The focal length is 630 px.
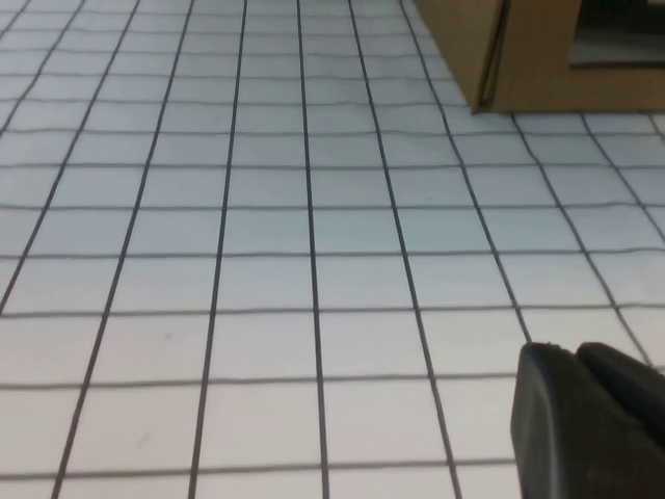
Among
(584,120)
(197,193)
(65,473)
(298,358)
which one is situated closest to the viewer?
(65,473)

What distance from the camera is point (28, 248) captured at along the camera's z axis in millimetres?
319

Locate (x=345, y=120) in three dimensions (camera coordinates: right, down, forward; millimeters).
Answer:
(7, -92, 427)

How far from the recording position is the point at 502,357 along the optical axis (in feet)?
0.912

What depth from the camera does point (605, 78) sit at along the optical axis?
1.385 feet

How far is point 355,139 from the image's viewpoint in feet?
1.342

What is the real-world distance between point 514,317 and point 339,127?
7.34 inches

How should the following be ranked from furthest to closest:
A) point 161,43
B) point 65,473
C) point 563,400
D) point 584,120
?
point 161,43, point 584,120, point 65,473, point 563,400

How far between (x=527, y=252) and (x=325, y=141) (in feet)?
0.485

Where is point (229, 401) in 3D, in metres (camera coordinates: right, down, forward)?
(-0.042, 0.059, 0.255)

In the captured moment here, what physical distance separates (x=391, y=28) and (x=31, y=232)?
0.350m

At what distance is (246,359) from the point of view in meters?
0.271

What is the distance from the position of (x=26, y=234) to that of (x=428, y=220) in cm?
21.1

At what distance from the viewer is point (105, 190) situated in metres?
0.357

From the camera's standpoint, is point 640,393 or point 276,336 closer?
point 640,393

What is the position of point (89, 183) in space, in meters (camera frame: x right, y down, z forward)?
(-0.139, -0.041, 0.361)

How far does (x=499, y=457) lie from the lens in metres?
0.241

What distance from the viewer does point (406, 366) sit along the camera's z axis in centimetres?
27.2

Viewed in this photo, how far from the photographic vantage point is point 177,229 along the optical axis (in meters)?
0.335

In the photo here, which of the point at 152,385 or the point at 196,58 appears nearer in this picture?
the point at 152,385

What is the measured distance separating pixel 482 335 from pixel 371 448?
0.260ft

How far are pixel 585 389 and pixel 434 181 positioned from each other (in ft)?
0.944

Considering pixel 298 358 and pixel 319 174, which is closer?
pixel 298 358
